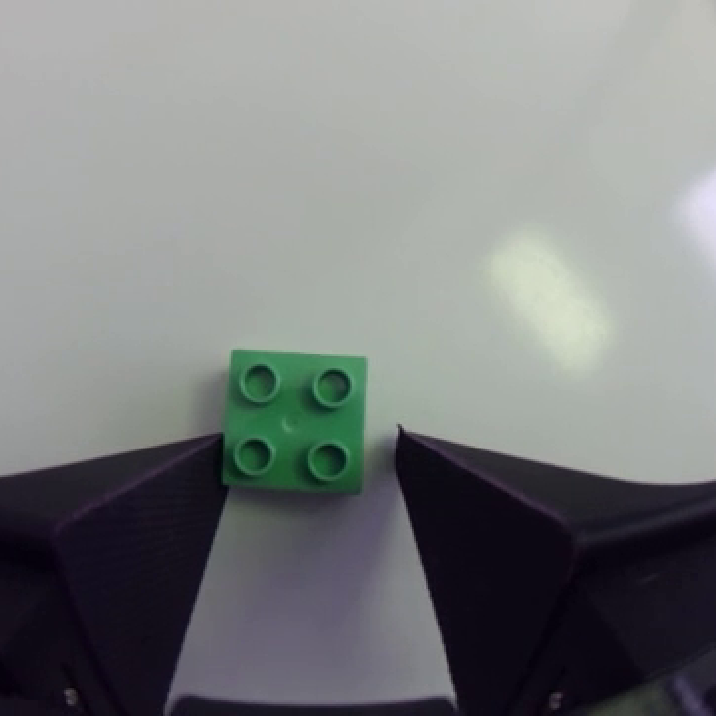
The estimated width of the small green brick located at (295,390) is 30 mm.
